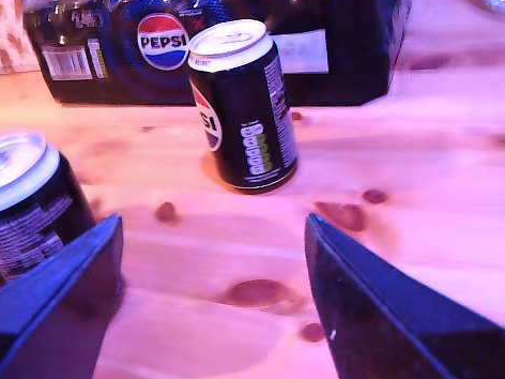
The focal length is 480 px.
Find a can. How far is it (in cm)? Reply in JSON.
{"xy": [235, 71], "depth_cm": 31.1}
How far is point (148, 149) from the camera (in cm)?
46.0
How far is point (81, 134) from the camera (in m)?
0.522
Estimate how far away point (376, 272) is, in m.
0.097
